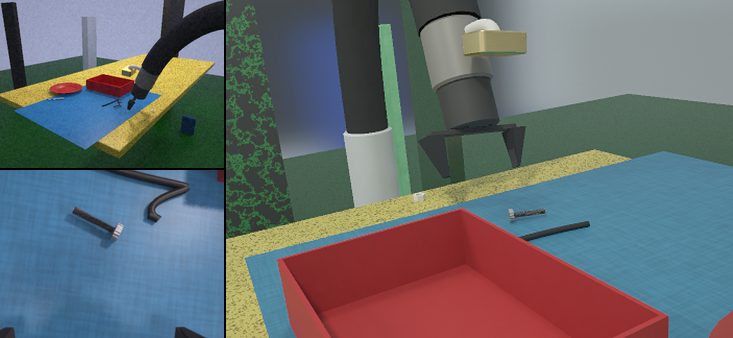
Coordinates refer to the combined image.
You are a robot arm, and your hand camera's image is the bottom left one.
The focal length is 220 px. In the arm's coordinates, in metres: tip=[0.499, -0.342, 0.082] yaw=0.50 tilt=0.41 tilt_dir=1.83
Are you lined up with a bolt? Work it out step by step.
Bolt: at (98, 222)
Spot straight below the gripper: (89, 326)
Error right in the image ≈ 0.005 m
Error up in the image ≈ 0.078 m
Image right, in the arm's axes = (cos(yaw), sin(yaw)) = (cos(0.50), sin(0.50)) = (0.878, 0.479)
Image up, in the arm's axes = (-sin(yaw), cos(yaw)) = (-0.479, 0.878)
Move = error right × image right + error up × image up = 0.005 × (0.878, 0.479) + 0.078 × (-0.479, 0.878) = (-0.033, 0.071) m
Target = tip + move = (0.499, -0.342) + (-0.033, 0.071) = (0.466, -0.271) m
Length of the move = √((-0.033)² + 0.071²) = 0.078 m
Lined up (within 0.02 m)? 0.078 ≥ 0.02, so no
